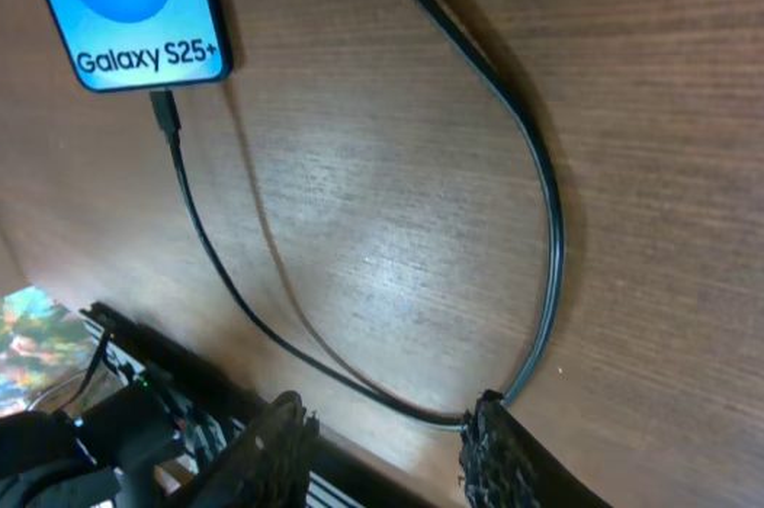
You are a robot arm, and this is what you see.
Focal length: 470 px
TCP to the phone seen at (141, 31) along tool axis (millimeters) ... 164
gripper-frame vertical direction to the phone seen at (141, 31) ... up
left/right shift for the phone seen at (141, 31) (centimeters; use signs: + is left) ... +11.6
